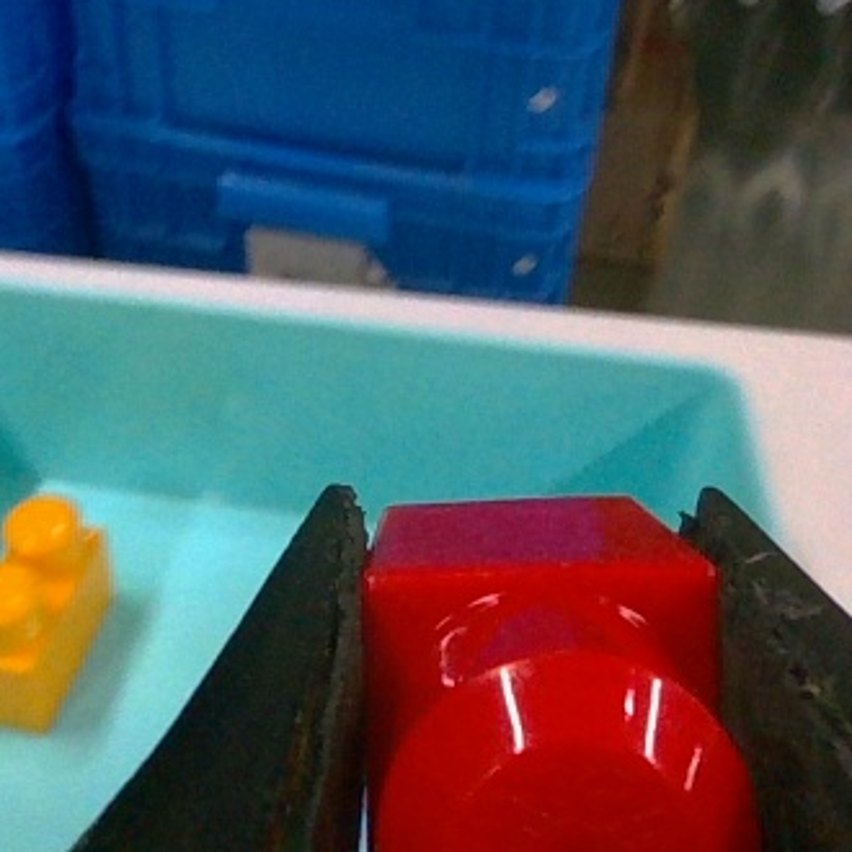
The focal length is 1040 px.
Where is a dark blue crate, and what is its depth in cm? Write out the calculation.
Location: (182, 197)
Endpoints: (92, 187), (577, 240)
Span in the image = sqrt((577 - 92)^2 + (240 - 187)^2) = 488 px
Physical span ≈ 30.4 cm
Depth = focal length * physical span / span in the image = 1040 * 30.4 / 488 = 64.8 cm
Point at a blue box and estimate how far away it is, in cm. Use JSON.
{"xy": [365, 16], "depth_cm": 55.3}
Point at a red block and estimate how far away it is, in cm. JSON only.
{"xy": [556, 765], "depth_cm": 6.8}
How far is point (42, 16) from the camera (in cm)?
59.6
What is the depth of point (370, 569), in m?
0.088
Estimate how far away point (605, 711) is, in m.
0.069
